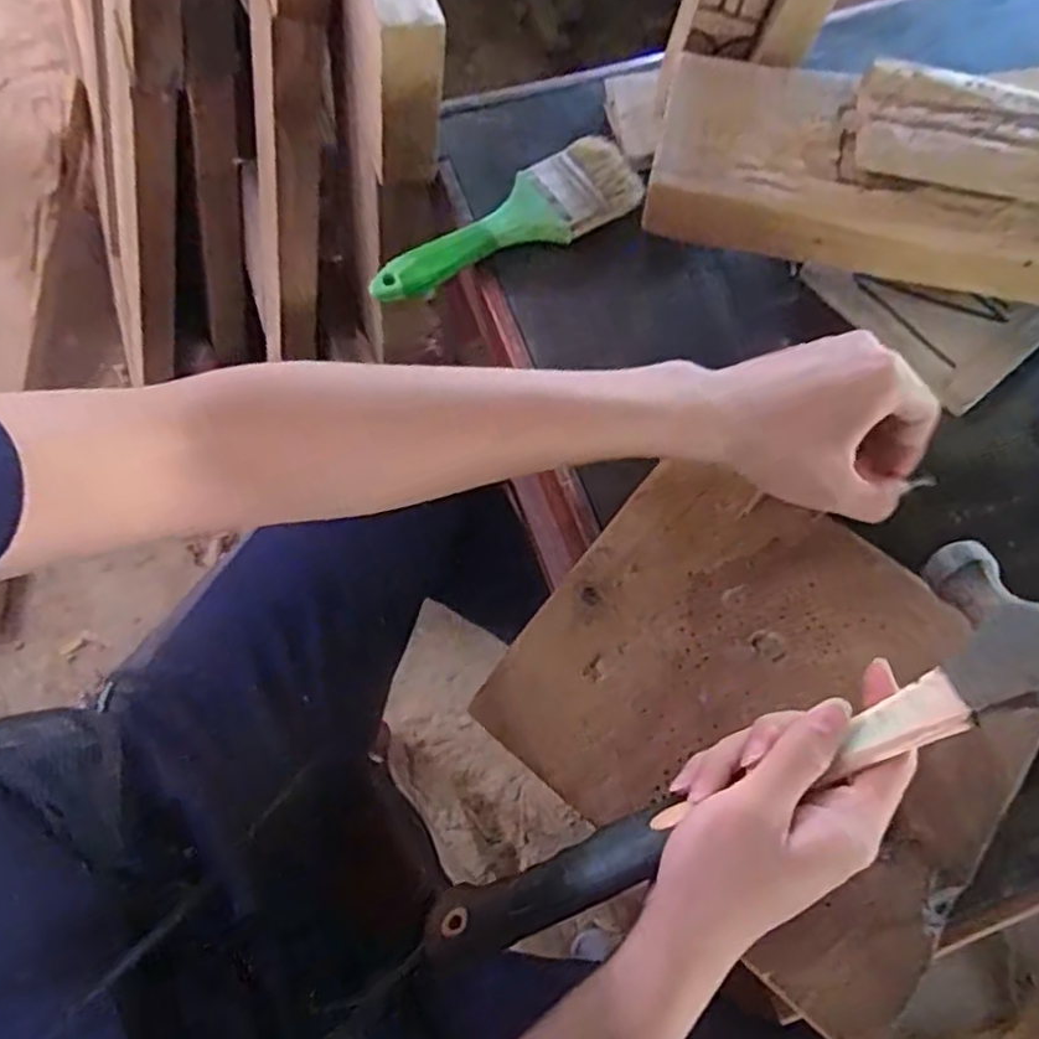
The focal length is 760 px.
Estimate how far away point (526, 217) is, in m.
0.504
